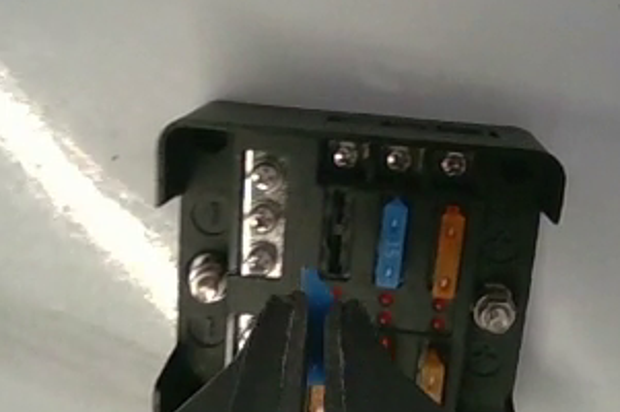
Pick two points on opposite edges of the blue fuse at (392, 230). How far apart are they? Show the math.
Real size ≈ 2.0 cm
Edge pixels: (387, 288), (396, 198)
Size in pixels = sqrt((396 - 387)^2 + (288 - 198)^2) = 90 px
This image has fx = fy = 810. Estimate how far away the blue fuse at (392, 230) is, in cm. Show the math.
Distance = focal length * real size / size in pixels = 810 * 2.0 / 90 = 18.0 cm
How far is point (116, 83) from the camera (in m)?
0.21
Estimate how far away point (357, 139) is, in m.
0.18
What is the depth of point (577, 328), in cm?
21.3
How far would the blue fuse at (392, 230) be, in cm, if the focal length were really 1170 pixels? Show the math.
Distance = focal length * real size / size in pixels = 1170 * 2.0 / 90 = 26.0 cm
